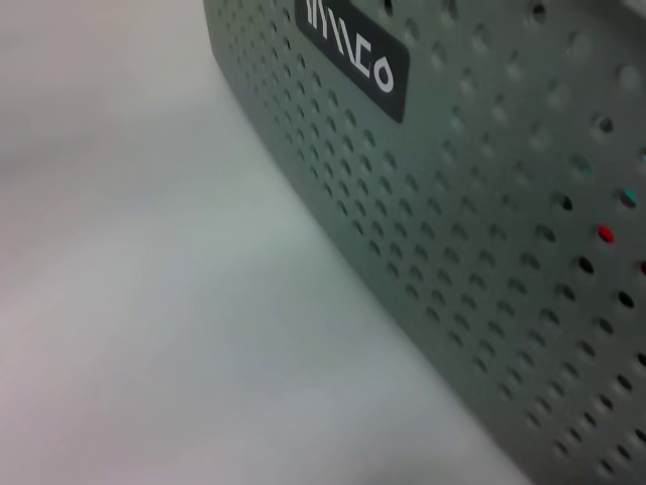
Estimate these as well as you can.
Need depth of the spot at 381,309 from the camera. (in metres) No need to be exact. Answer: Roughly 0.23m.
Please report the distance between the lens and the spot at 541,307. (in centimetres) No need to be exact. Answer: Roughly 14cm.
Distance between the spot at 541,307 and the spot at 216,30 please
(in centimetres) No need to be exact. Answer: Roughly 20cm.
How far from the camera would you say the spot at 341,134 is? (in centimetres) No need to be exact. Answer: Roughly 19cm.
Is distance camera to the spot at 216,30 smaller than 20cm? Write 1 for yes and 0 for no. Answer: 0
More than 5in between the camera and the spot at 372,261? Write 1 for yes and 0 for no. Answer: 1
